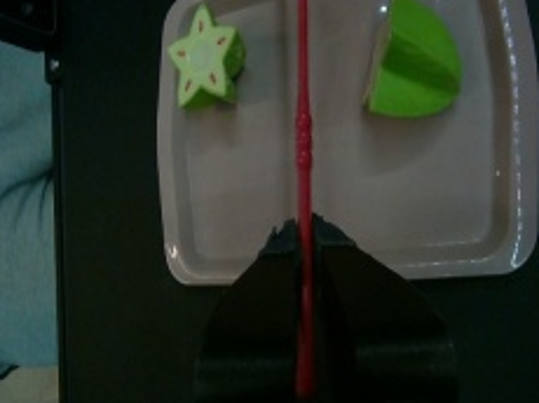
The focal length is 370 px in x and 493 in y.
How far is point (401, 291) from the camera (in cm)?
8.7
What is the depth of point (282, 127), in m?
0.24
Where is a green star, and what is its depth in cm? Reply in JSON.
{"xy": [200, 55], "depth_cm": 22.8}
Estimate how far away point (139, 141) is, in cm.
27.0
